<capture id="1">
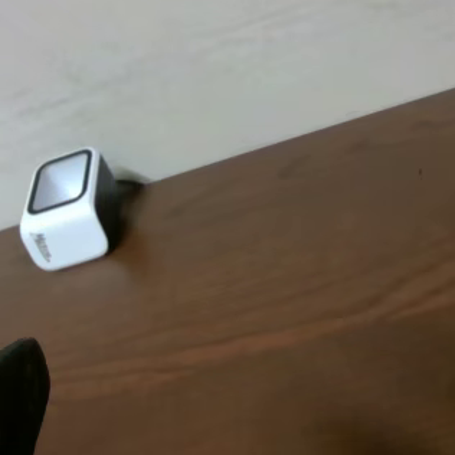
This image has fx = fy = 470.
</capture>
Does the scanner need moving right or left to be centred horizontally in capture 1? Right.
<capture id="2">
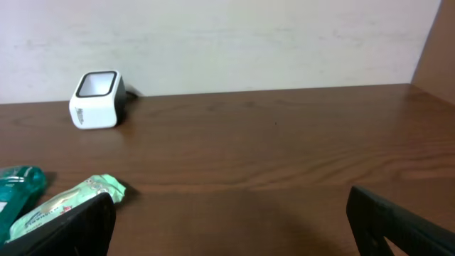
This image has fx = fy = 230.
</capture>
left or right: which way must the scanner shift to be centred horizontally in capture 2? Right.
